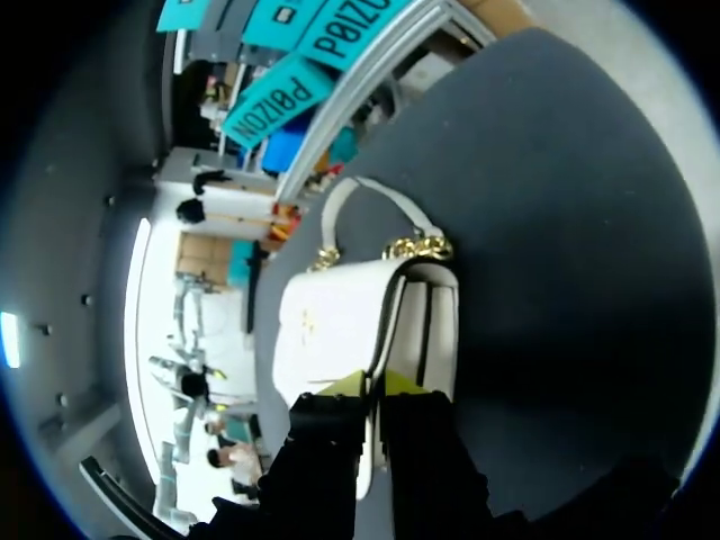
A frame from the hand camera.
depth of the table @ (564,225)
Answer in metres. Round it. 0.08
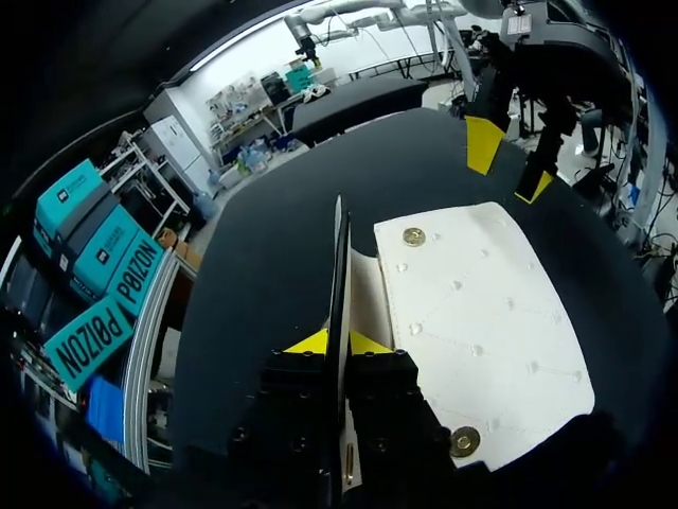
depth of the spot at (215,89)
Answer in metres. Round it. 3.35
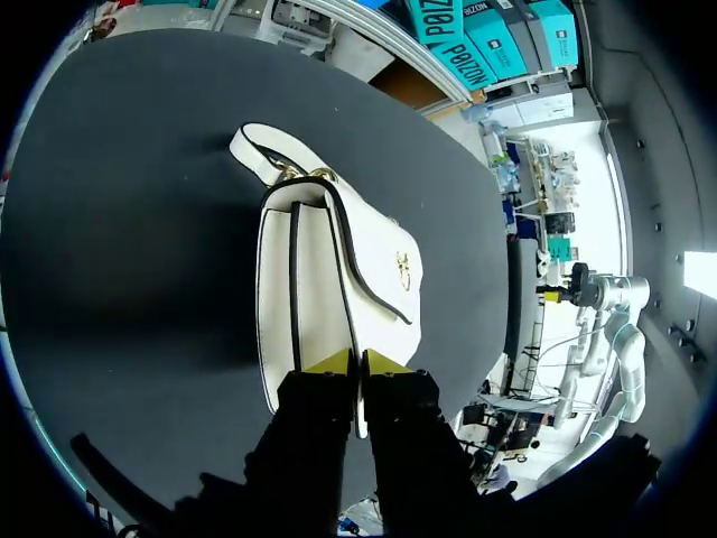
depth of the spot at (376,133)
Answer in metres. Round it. 0.31
